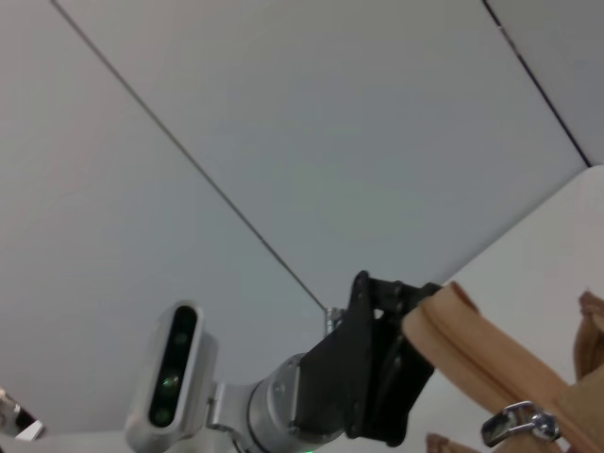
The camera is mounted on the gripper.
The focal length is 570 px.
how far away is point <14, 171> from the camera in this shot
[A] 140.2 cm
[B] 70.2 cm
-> B
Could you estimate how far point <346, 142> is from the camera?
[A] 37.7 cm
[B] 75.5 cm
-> B
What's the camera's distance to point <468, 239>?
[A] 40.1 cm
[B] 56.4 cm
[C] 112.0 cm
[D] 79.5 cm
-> D
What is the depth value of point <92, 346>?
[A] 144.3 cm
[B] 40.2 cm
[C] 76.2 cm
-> C
